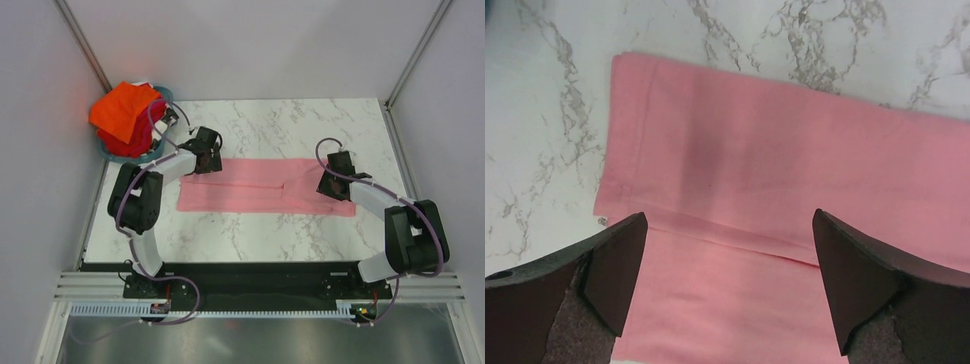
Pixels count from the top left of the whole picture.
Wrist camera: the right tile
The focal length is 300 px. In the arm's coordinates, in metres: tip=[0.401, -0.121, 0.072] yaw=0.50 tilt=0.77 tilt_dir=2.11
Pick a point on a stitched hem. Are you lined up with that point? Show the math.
Stitched hem: pixel (629, 137)
Where the gripper would land, going straight down: (732, 200)
Gap right in the image ~ -0.071 m
Gap up in the image ~ 0.043 m
Image right, in the arm's axes = (cos(yaw), sin(yaw)) = (cos(0.50), sin(0.50)) = (0.878, 0.479)
Image up, in the arm's axes = (-sin(yaw), cos(yaw)) = (-0.479, 0.878)
Move = gap right * image right + gap up * image up = -0.071 * (0.878, 0.479) + 0.043 * (-0.479, 0.878) = (-0.083, 0.004) m
New position = tip + move = (0.401, -0.121) + (-0.083, 0.004) = (0.318, -0.117) m
Length of the move = sqrt((-0.083)**2 + 0.004**2) = 0.083 m
Lined up (within 0.02 m)? 0.083 >= 0.02, so no
